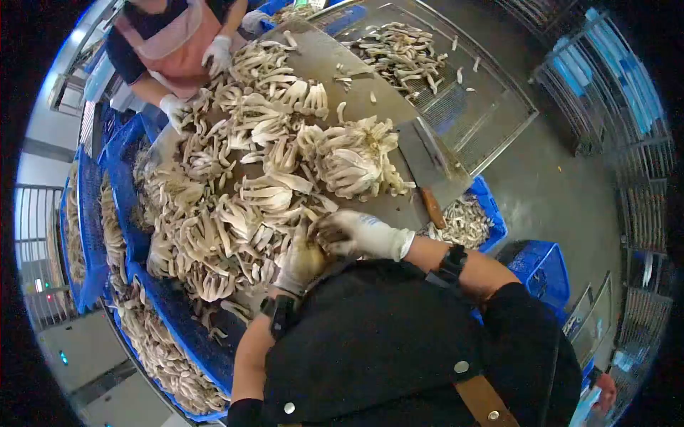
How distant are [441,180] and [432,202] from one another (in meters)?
0.065

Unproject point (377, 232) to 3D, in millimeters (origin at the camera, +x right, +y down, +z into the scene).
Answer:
(46, 20, 359)

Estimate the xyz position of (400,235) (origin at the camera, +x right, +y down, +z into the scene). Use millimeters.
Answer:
(87, 26, 366)

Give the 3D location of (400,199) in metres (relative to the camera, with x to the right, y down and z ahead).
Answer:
(0.131, -0.054, 0.553)

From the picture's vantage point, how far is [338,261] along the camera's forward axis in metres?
0.435

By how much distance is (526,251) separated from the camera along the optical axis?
1.226 m

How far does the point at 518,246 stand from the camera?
1.265 metres

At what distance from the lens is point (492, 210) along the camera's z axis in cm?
107.7

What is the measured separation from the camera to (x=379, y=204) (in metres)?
0.557

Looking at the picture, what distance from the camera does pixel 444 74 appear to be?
25.62 inches

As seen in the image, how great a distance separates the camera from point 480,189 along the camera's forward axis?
109.8 centimetres

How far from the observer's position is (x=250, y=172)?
561 mm

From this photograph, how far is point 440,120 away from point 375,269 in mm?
615

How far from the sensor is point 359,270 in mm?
404

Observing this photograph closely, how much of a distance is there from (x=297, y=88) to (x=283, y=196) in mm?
323
